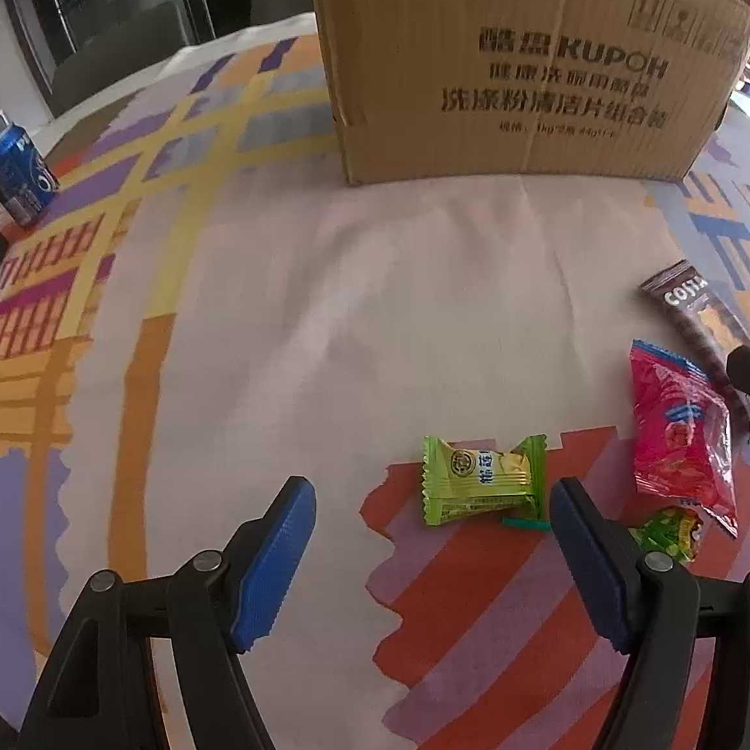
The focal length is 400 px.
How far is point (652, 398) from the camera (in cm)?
13.7
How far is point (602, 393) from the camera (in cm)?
15.4
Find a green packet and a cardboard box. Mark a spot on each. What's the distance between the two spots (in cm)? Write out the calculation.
Green packet: pixel (463, 483), depth ≈ 12.7 cm
Cardboard box: pixel (467, 54), depth ≈ 13.0 cm
Gap in the image plane ≈ 17.6 cm
Depth gap = 13.0 - 12.7 = 0.3 cm
Distance = sqrt(gap in the image plane^2 + depth gap^2) = sqrt(17.6^2 + 0.3^2) = 17.6 cm
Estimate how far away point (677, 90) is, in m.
0.142
